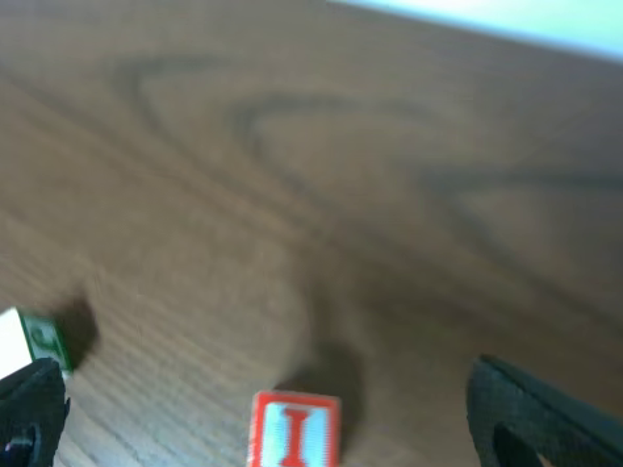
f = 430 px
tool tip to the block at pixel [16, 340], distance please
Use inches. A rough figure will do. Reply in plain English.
The block at pixel [16, 340] is 5 inches away.
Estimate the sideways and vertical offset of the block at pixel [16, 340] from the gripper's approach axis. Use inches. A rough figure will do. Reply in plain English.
Move 4 inches left and 2 inches down.
